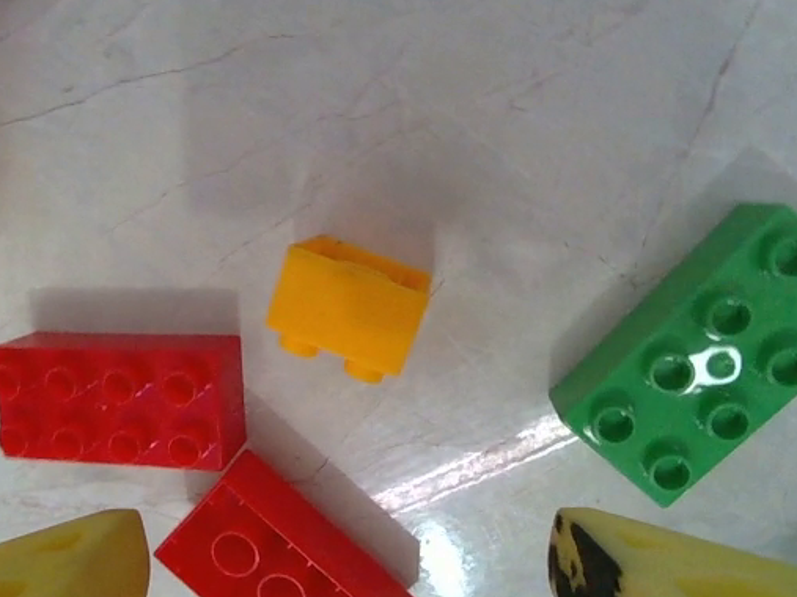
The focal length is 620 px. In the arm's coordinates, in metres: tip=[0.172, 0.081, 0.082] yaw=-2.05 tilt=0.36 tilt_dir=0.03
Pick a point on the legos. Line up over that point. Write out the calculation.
Legos: at (117, 398)
Where the gripper would land: (394, 399)
Error right in the picture ≈ -0.067 m
Error up in the picture ≈ 0.003 m
Picture right, in the arm's axes = (cos(yaw), sin(yaw)) = (cos(-2.05), sin(-2.05)) = (-0.461, -0.887)
Picture up, in the arm's axes = (-sin(yaw), cos(yaw)) = (0.887, -0.461)
Move = error right * picture right + error up * picture up = -0.067 * (-0.461, -0.887) + 0.003 * (0.887, -0.461) = (0.034, 0.058) m
New position = tip + move = (0.172, 0.081) + (0.034, 0.058) = (0.206, 0.139) m
Length of the move = sqrt(0.034^2 + 0.058^2) = 0.067 m
Lined up before moving (within 0.02 m)? 0.067 >= 0.02, so no
